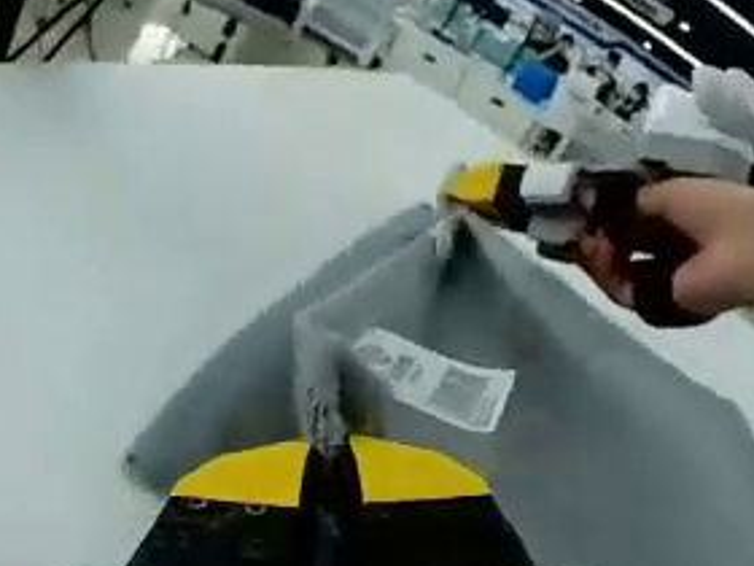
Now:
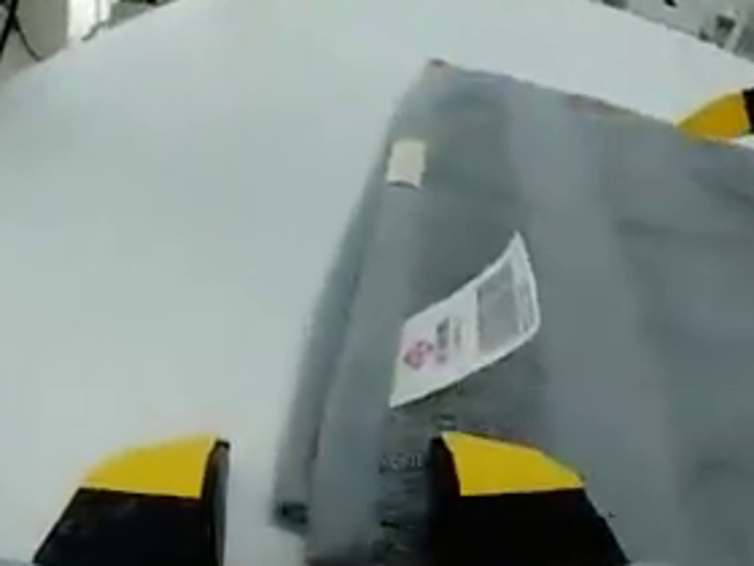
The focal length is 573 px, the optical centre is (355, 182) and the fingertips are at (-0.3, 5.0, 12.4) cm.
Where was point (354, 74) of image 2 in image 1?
[357, 189]
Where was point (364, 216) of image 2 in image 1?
[301, 297]
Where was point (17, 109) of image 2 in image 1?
[63, 85]
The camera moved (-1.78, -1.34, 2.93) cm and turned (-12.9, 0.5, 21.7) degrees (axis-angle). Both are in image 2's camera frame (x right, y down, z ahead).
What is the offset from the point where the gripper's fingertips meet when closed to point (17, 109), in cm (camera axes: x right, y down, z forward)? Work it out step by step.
Match in image 1: (63, 85)
Lens distortion: too large to triangulate
Depth ~ 25.3 cm
Right of the camera ~ -17.1 cm
Down from the camera ~ -3.7 cm
Offset = (right, down, depth) - fingertips = (-17.1, -3.7, 25.3) - (-0.3, 5.0, 12.4) = (-16.8, -8.7, 12.9) cm
Between the fingers? no
